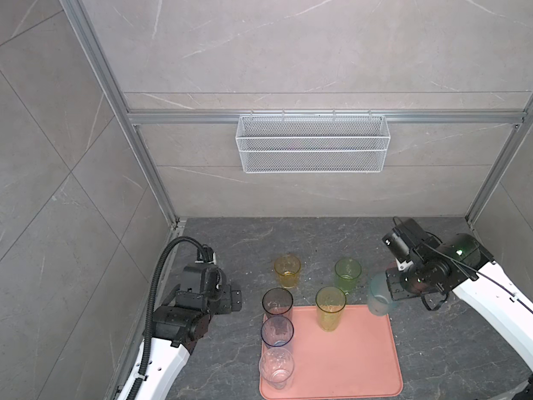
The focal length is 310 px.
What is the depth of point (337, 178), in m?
1.138
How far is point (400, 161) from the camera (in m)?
1.076
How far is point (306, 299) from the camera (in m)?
1.005
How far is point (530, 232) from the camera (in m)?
0.964
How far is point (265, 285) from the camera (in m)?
1.044
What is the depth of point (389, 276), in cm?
64.6
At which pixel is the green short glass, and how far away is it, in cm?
(346, 274), 104.4 cm
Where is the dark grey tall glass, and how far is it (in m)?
(280, 300), 0.812 m
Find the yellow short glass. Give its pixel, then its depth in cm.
(288, 276), 97.2 cm
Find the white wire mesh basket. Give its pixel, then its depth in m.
(262, 149), 0.903 m
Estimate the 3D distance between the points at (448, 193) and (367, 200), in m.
0.303
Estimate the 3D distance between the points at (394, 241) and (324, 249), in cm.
58.9
